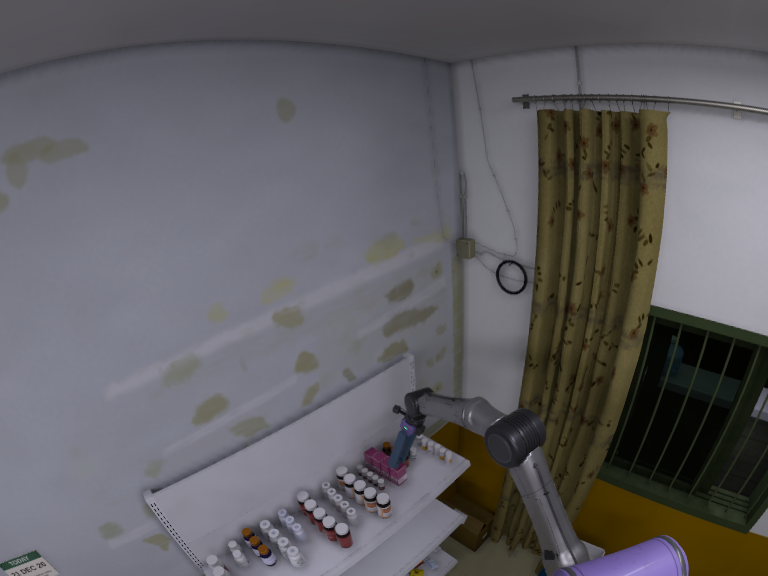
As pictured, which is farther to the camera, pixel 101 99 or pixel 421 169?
pixel 421 169

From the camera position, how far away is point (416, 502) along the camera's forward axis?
1387 mm

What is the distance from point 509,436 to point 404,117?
119.0 cm

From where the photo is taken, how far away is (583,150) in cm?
111.3

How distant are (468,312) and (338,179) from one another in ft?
3.336

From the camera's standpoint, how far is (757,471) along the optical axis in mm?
1469

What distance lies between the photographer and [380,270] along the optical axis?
57.79 inches

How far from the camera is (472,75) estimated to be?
56.63 inches

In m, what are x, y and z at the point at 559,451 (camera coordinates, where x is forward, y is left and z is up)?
(1.618, -0.875, -0.815)

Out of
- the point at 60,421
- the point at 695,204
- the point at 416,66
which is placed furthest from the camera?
the point at 416,66

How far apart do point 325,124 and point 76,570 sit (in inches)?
71.99

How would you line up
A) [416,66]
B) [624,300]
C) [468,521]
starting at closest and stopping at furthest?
[624,300] → [416,66] → [468,521]

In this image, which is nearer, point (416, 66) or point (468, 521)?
point (416, 66)

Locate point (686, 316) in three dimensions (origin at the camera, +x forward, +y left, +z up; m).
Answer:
(1.079, -1.119, -0.105)

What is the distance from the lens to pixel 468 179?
1.651m

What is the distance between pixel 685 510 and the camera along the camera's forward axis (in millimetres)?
1170

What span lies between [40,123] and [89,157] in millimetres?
170

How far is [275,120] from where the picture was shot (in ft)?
3.376

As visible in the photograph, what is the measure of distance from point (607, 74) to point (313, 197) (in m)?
1.143

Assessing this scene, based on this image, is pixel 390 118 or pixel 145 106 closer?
pixel 145 106

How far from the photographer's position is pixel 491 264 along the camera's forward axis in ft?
5.606

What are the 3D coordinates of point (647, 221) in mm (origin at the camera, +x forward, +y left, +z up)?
(987, -841, 212)

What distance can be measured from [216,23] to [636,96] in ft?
4.137
